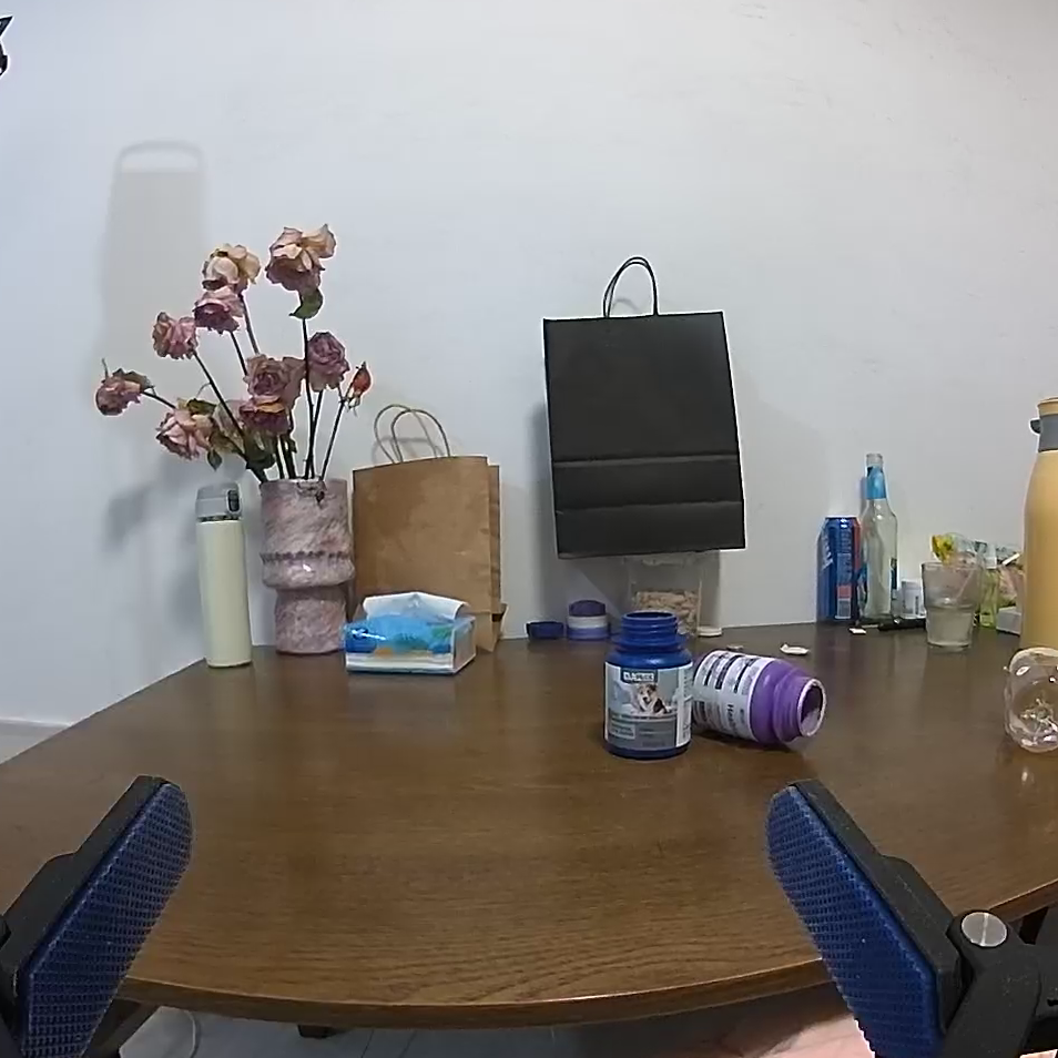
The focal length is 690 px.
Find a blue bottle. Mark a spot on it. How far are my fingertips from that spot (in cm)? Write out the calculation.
Where the fingertips would meet: at (475, 762), depth ≈ 13.1 cm
Blue bottle: at (650, 661), depth ≈ 44.6 cm
Ahead = object depth - fingertip depth = 44.6 - 13.1 = 31.5 cm
Right of the fingertips ≈ 11.6 cm
Down from the fingertips ≈ 1.7 cm
Straight-line distance = √(ahead² + right² + down²) = √(31.5² + 11.6² + 1.7²) = 33.6 cm
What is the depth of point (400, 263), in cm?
94.5
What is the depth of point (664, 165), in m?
0.918
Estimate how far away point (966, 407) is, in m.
0.937
